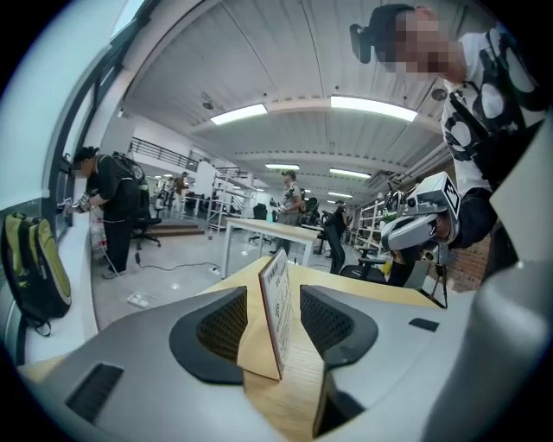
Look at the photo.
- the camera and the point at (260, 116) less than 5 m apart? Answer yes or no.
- yes
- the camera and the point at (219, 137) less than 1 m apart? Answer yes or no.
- no
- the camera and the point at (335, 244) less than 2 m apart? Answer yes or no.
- yes
